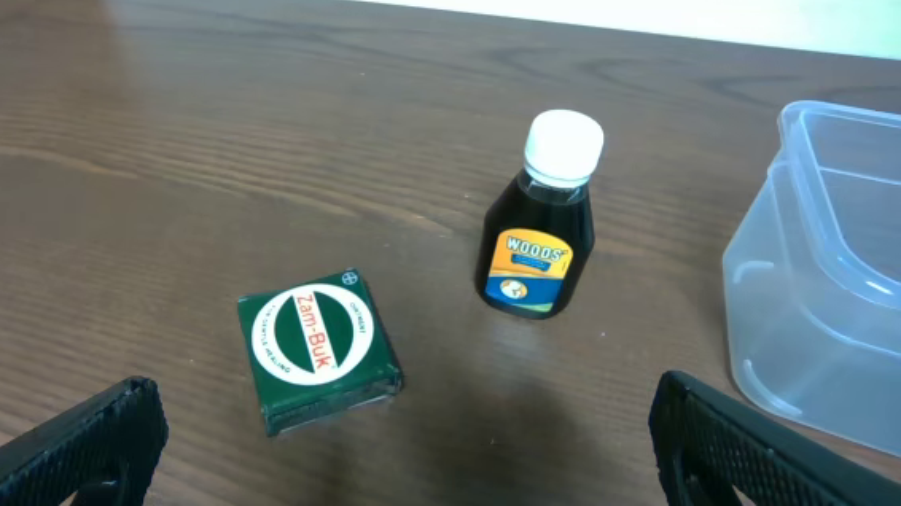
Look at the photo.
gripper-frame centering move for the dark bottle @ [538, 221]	2.6 inches to the right; 1.3 inches down
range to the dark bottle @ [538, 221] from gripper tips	6.3 inches
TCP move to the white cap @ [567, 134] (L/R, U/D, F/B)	2.8 inches to the right; 0.4 inches up; 5.4 inches forward
